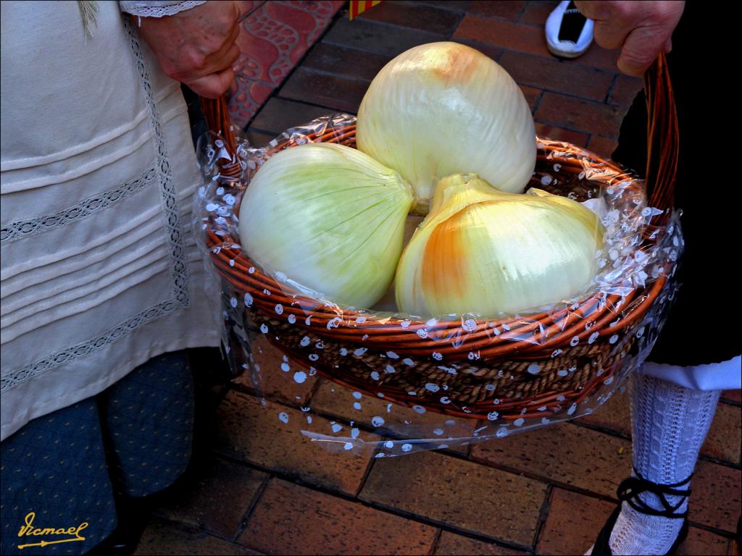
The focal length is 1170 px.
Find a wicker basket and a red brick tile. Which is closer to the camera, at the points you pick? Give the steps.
Wicker basket: pixel (475, 348), depth ≈ 88.8 cm
Red brick tile: pixel (458, 494), depth ≈ 138.0 cm
Compare the depths: 88.8 < 138.0
Answer: wicker basket
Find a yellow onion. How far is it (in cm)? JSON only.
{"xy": [497, 251], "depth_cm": 93.1}
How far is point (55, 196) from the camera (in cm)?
103.1
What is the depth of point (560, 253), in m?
0.936
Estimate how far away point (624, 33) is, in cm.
87.4
